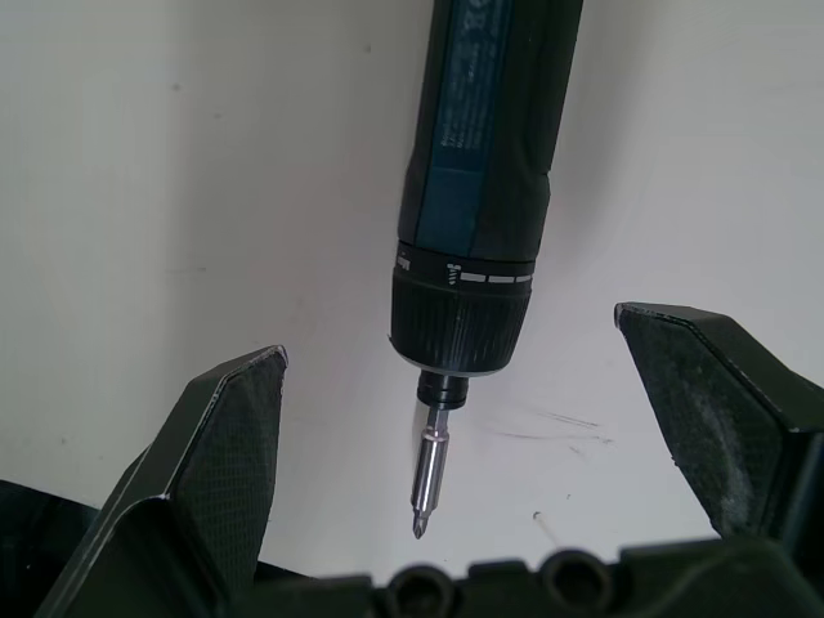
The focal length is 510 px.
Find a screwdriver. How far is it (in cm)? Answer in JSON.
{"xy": [498, 57], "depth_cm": 11.4}
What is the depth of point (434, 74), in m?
0.121
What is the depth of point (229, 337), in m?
0.173
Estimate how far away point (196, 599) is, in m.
0.064
